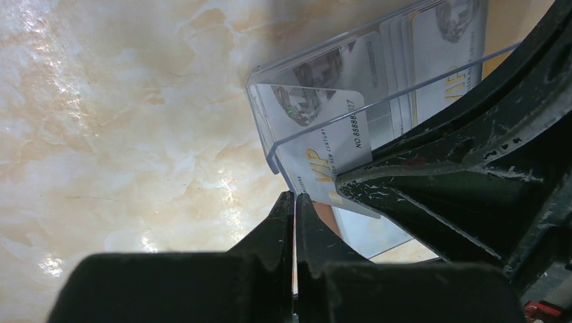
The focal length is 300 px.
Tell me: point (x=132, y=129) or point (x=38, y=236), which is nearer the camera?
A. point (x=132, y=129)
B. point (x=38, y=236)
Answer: A
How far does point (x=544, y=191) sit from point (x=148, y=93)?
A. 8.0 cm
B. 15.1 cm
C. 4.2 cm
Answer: B
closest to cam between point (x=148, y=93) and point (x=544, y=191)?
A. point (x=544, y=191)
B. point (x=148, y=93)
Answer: A
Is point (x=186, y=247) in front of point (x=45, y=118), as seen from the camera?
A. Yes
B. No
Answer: B
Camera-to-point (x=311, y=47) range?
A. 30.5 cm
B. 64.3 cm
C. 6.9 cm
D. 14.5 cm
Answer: D
